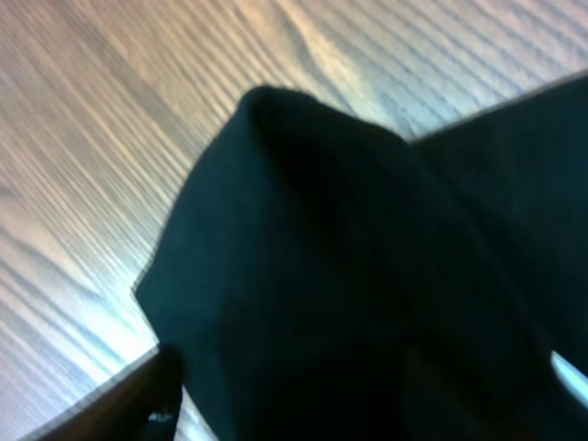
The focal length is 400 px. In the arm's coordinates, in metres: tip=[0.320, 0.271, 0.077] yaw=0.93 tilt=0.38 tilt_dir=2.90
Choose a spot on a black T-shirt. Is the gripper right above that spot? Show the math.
Black T-shirt: pixel (369, 245)
Where the gripper would land: (319, 286)
Gap right in the image ≈ 0.020 m
Gap up in the image ≈ 0.018 m
Image right, in the arm's axes = (cos(yaw), sin(yaw)) = (cos(0.93), sin(0.93)) = (0.598, 0.802)
Image up, in the arm's axes = (-sin(yaw), cos(yaw)) = (-0.802, 0.598)
Move = gap right * image right + gap up * image up = 0.020 * (0.598, 0.802) + 0.018 * (-0.802, 0.598) = (-0.002, 0.027) m
New position = tip + move = (0.320, 0.271) + (-0.002, 0.027) = (0.318, 0.298) m
Length of the move = sqrt((-0.002)^2 + 0.027^2) = 0.027 m
Lined up (within 0.02 m)? 0.027 >= 0.02, so no
